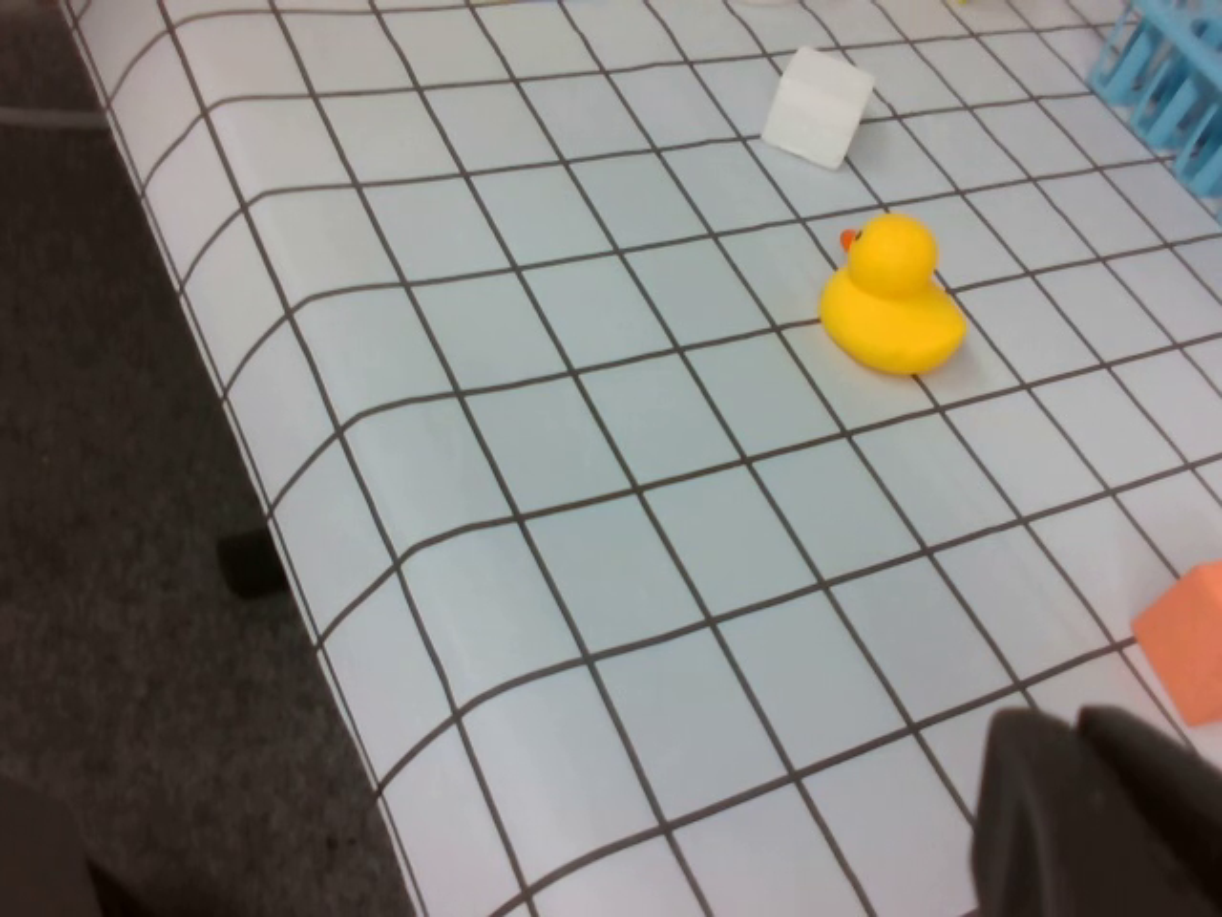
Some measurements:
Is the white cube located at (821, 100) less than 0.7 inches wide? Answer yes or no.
No

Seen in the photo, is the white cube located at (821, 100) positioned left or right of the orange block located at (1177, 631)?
Left

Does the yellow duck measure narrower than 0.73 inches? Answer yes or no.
No

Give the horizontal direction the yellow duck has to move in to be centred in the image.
Left

